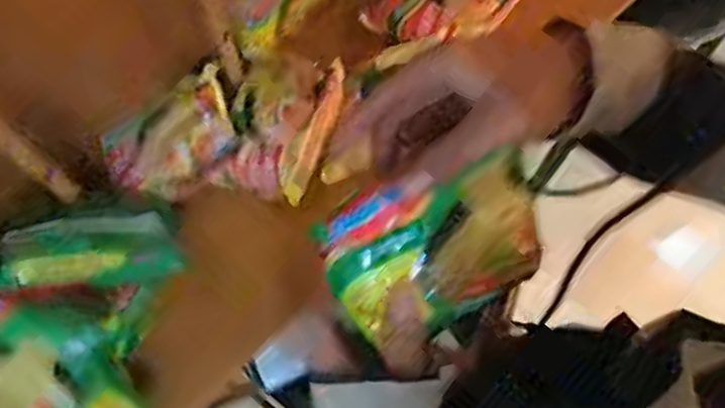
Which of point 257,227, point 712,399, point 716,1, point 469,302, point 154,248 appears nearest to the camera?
point 712,399

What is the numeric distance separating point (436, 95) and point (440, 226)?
0.235ft

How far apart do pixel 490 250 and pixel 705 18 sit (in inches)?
27.13

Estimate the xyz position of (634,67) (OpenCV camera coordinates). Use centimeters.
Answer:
(14.0, -7.1, 38.2)

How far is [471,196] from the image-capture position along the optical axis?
1.343ft

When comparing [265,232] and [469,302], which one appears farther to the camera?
[265,232]

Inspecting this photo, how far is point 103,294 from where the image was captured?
547mm

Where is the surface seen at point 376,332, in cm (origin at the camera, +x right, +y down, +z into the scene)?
(0.7, 7.0, 40.3)

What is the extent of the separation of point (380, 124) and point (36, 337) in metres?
0.285

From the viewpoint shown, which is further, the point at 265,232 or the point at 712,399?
the point at 265,232

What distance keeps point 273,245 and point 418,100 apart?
1.201 ft

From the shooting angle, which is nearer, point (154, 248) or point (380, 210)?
point (380, 210)

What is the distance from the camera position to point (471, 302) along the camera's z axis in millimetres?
415

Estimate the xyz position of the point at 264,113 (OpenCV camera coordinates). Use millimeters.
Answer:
(-85, -78, 639)

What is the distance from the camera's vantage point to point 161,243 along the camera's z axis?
574mm

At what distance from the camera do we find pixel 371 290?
0.404 m

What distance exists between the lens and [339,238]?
40.1 centimetres

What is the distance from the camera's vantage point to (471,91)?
1.307 ft

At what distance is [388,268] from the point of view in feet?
1.322

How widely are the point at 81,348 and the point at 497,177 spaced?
0.312 meters

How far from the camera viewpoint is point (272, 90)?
0.641 m

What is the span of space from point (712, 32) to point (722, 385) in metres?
0.692

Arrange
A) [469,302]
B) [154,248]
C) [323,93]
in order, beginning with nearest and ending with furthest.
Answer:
[469,302] → [154,248] → [323,93]
